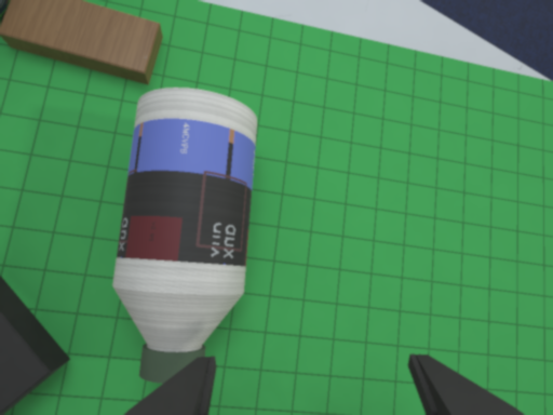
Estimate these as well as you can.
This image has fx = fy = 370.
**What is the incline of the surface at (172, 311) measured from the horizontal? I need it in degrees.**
35°

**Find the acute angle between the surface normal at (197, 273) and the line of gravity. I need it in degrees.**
16°

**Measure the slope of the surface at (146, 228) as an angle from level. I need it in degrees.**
29°

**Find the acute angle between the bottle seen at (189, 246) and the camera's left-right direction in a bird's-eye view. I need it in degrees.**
86°

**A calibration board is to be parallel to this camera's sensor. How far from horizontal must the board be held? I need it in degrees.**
13°

